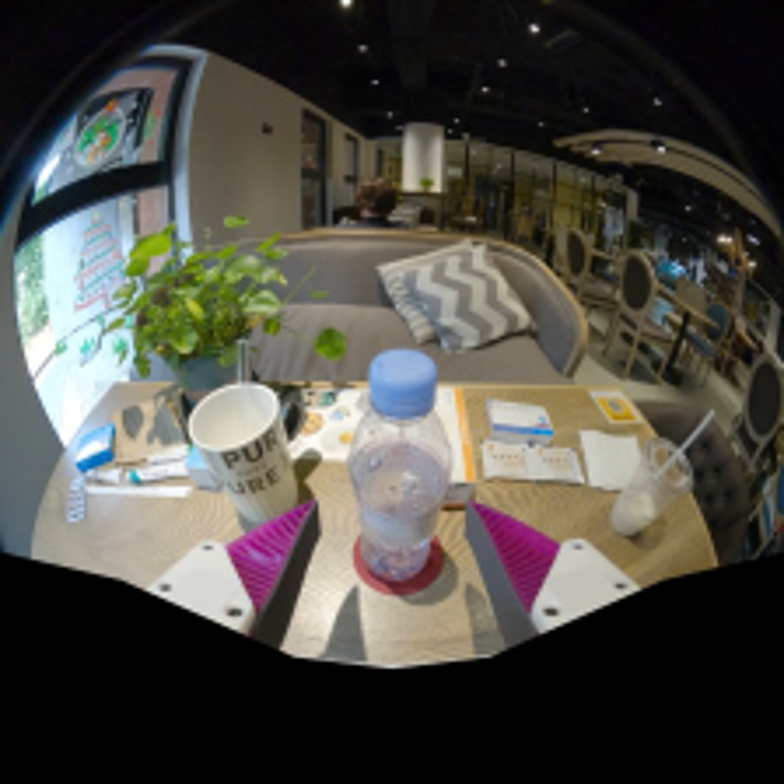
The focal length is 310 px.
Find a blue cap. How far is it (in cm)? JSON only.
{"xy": [404, 383], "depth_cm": 13.5}
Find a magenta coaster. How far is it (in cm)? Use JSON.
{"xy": [425, 579], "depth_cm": 25.2}
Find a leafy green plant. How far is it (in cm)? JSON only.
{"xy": [201, 302], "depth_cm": 31.1}
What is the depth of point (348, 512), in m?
0.31
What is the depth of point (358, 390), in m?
0.49
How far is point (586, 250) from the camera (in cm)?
201.9
